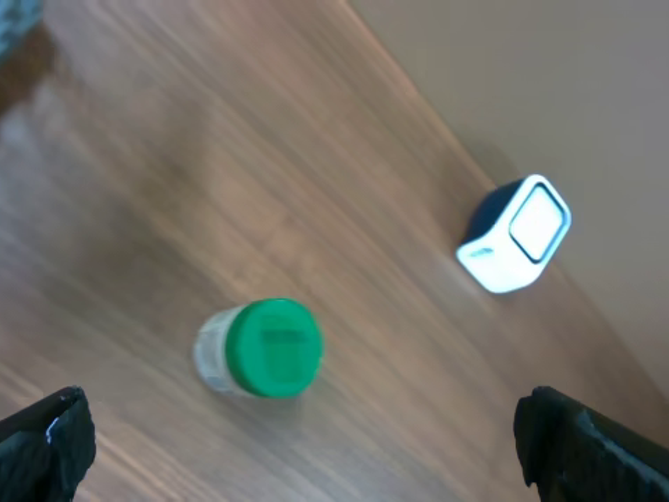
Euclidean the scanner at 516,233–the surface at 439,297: 0.115 m
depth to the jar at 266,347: 0.291 m
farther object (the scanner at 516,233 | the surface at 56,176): the scanner at 516,233
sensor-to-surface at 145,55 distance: 0.378 m
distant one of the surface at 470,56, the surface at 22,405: the surface at 470,56
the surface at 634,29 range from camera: 0.451 m
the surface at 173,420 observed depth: 0.324 m
